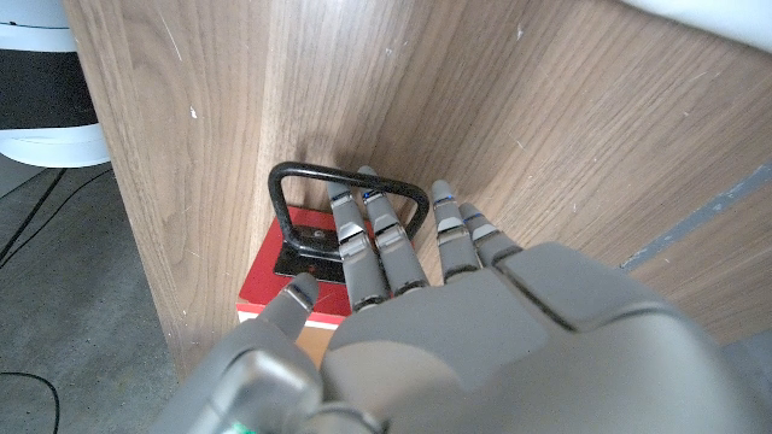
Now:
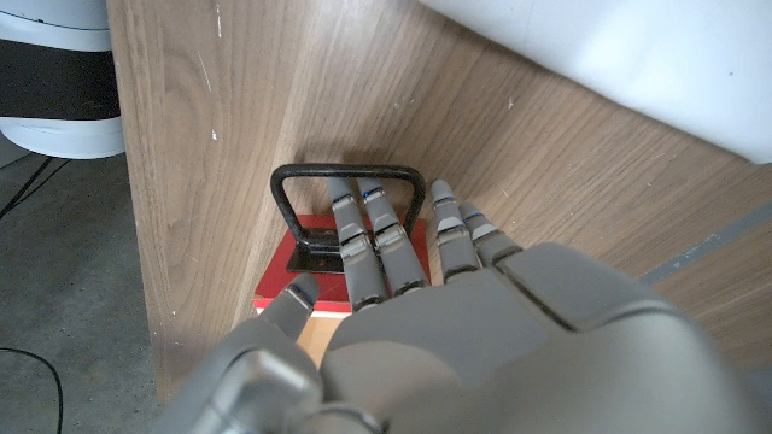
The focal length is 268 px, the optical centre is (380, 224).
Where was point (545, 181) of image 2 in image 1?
[564, 124]
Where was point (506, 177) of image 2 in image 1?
[518, 125]
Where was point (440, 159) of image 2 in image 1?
[443, 111]
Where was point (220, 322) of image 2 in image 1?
[231, 317]
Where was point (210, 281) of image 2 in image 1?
[214, 276]
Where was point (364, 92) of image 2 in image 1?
[350, 39]
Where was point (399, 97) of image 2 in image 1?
[390, 40]
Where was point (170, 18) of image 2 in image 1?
out of view
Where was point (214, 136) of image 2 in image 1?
[193, 114]
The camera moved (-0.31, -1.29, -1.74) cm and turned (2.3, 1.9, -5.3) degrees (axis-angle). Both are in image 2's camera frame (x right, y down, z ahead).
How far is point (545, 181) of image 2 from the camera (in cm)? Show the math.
In image 1: (564, 124)
Lens distortion: small, but non-square pixels can throw off triangulation
Estimated depth ~ 20.2 cm
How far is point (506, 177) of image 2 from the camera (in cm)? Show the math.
In image 1: (518, 125)
Lens distortion: small, but non-square pixels can throw off triangulation
Estimated depth ~ 20.2 cm
